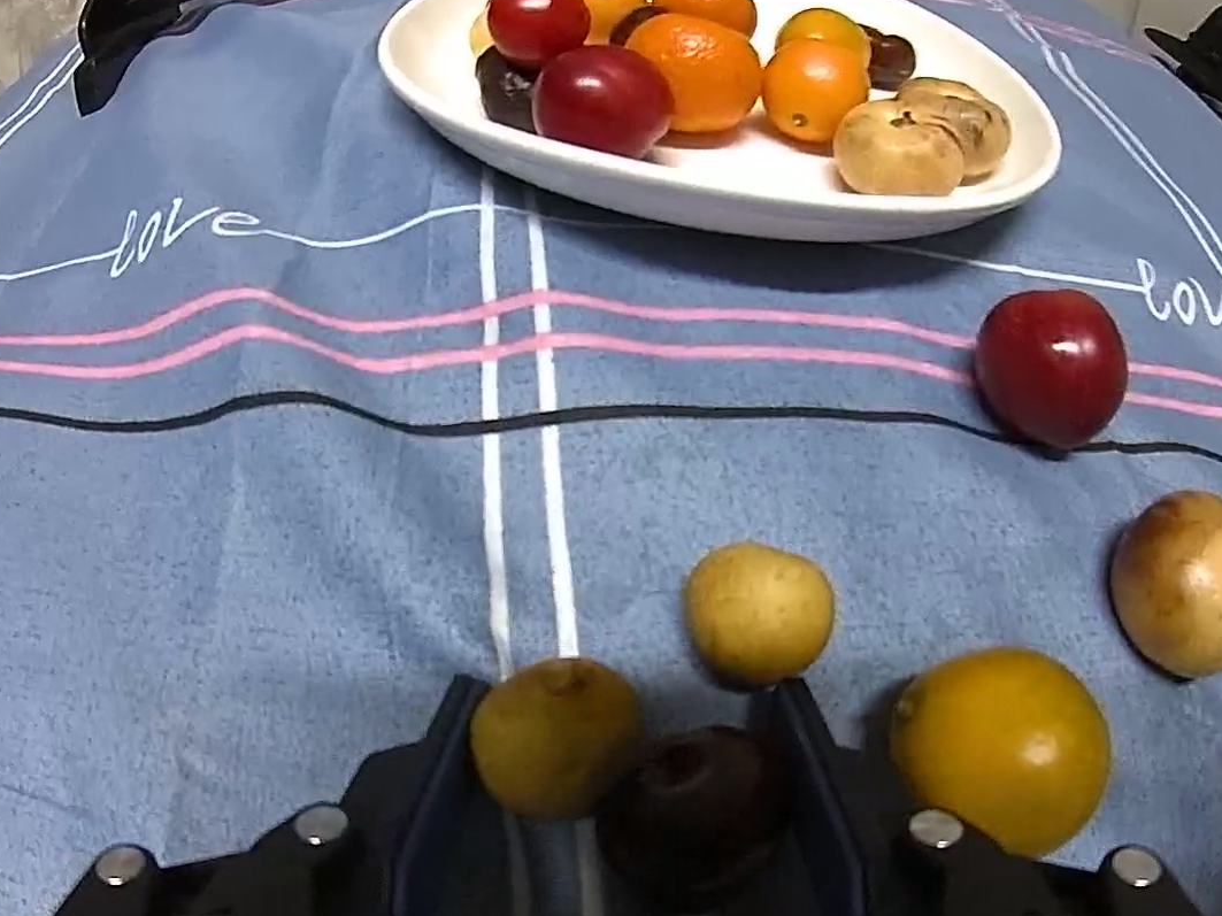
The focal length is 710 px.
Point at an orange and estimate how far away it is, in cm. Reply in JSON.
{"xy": [999, 763], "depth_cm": 9.5}
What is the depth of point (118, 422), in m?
0.148
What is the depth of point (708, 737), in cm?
10.3
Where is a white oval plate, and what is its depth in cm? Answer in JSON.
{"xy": [993, 197], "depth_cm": 16.2}
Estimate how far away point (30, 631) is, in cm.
11.8
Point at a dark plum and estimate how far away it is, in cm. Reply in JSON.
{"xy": [694, 810], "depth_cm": 9.5}
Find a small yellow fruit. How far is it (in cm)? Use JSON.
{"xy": [554, 736], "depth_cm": 10.0}
